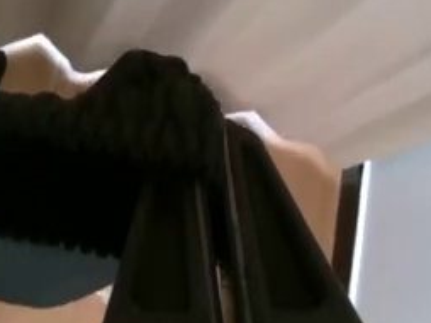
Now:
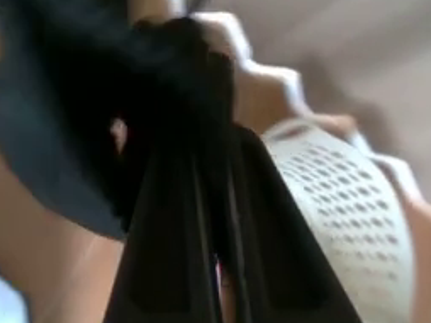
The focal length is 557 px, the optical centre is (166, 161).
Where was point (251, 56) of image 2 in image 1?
[72, 67]
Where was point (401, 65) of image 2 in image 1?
[201, 31]
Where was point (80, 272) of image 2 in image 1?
out of view
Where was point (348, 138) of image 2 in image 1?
hidden
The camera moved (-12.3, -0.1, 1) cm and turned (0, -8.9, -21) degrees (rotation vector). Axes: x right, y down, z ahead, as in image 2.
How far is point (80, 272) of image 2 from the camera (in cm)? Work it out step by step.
Match in image 1: out of view, so can't triangulate
Depth by eye ≈ 121.1 cm
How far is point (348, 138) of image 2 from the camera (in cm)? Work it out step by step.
Match in image 1: hidden, so can't triangulate
Depth by eye ≈ 139.2 cm
